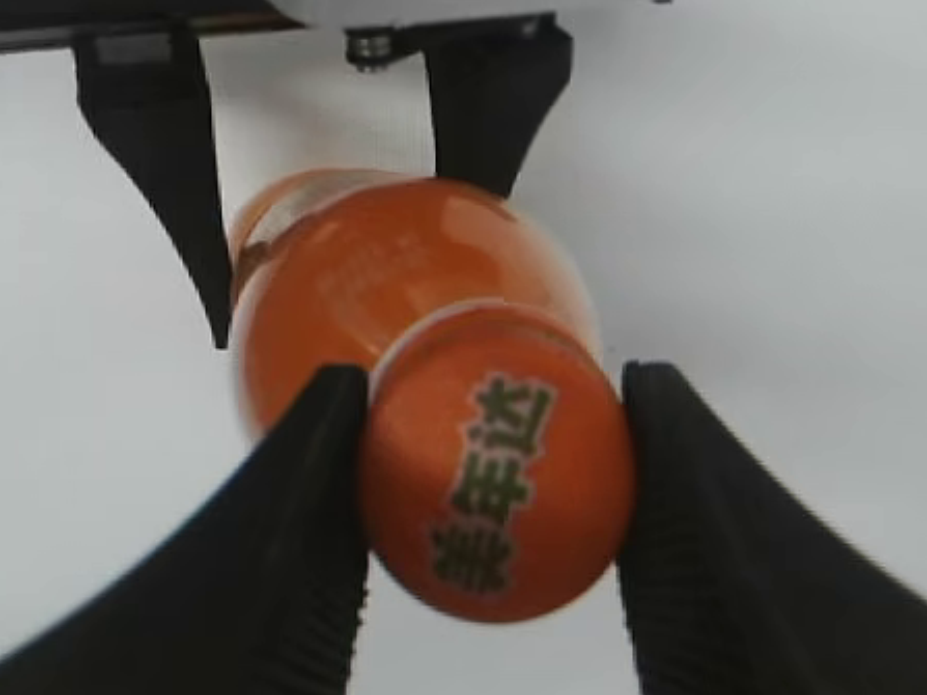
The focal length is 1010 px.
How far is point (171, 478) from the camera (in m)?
0.329
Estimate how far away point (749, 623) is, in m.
0.071
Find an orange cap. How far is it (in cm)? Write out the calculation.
Pixel: (496, 453)
Endpoints: (496, 308), (496, 621)
Apparent size = 621 - 308 = 313 px
Physical size: about 3.1 cm
Distance from the camera = focal length * physical size / apparent size = 1010 * 3.1 / 313 = 10.0 cm
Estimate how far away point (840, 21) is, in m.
0.378
